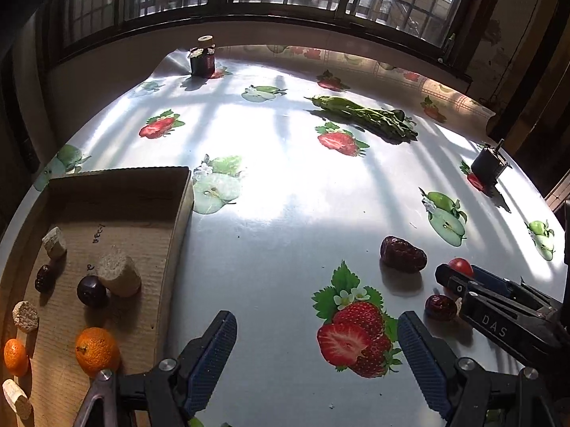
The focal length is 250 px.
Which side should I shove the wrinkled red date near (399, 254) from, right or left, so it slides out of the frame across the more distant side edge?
Right
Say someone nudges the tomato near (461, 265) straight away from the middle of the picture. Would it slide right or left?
Right
